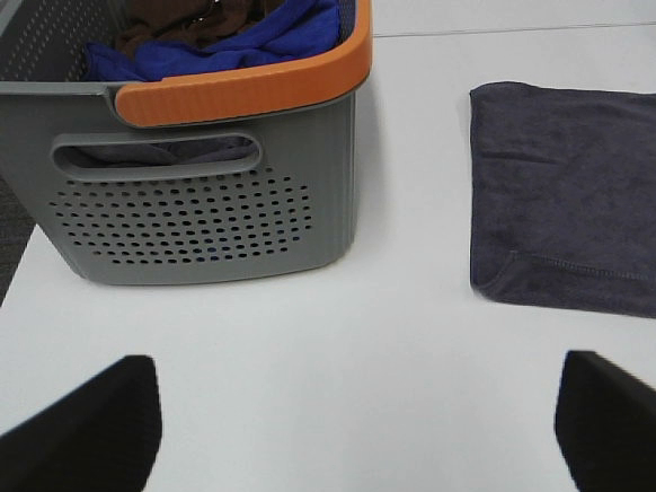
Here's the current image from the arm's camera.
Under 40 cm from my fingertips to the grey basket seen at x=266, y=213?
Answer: Yes.
